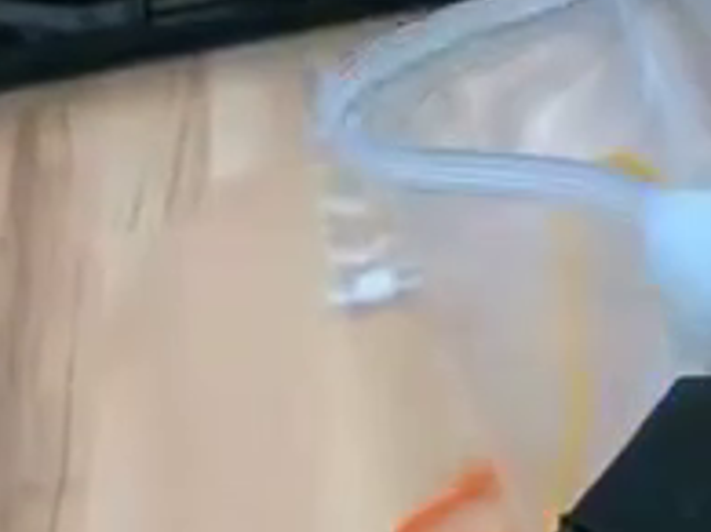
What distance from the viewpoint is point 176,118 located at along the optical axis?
56.4 centimetres

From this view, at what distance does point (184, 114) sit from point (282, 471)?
0.21m

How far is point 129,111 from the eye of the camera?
1.879 ft

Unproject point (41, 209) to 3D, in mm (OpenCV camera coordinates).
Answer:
(-128, -25, 538)

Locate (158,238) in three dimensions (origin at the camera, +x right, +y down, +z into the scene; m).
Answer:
(-0.077, -0.012, 0.511)

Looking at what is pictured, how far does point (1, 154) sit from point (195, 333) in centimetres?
15.7

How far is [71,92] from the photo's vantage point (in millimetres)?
592

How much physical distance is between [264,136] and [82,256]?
0.302 feet

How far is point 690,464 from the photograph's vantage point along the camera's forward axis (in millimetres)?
80

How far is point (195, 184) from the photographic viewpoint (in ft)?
1.74

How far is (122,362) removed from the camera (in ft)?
1.53

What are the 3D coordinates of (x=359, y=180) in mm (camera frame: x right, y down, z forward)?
(3, -36, 509)

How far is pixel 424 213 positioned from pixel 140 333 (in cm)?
11.8

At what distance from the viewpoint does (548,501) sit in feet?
1.27

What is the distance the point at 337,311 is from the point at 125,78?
0.637 ft

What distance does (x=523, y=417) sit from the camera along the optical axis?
0.41m

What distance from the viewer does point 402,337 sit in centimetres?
44.7
